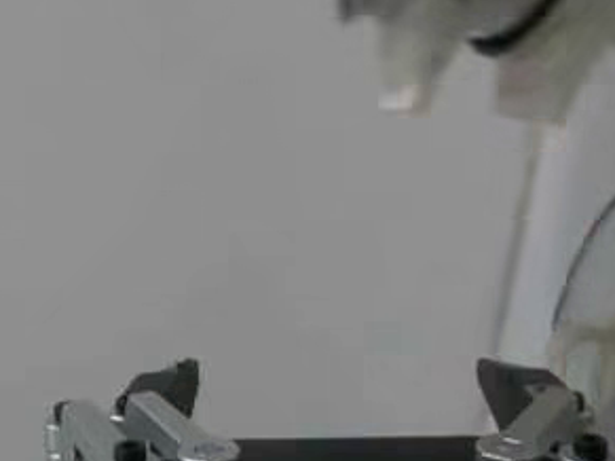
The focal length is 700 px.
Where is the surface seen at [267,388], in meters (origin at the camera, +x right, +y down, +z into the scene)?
(-0.039, 0.149, 0.666)

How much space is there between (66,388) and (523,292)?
432mm

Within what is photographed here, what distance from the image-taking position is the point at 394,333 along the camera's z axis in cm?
66.4

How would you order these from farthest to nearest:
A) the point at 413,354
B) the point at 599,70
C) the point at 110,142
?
the point at 413,354, the point at 110,142, the point at 599,70

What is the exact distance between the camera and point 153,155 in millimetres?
627

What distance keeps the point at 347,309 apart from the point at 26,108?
1.131ft

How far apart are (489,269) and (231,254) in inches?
9.57

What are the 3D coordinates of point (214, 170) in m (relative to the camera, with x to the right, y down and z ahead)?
(-0.085, -0.055, 0.632)

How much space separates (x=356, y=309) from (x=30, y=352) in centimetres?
30.7

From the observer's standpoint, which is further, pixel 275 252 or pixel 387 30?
pixel 275 252

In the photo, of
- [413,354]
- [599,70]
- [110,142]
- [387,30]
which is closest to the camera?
[387,30]

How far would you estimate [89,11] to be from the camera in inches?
23.79

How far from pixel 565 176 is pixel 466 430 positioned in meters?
0.269

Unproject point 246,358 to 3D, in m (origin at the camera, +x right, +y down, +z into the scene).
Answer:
(-0.058, 0.120, 0.660)

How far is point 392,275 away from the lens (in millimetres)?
655

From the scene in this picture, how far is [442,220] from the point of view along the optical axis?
0.650m

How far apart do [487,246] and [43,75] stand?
0.435 meters

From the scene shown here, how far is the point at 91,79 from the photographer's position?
0.614 metres

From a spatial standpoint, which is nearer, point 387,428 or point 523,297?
point 523,297

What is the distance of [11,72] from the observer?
0.609 metres

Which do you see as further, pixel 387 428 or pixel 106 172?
pixel 387 428

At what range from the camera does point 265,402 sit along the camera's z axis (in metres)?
0.668

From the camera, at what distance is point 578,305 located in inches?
20.19
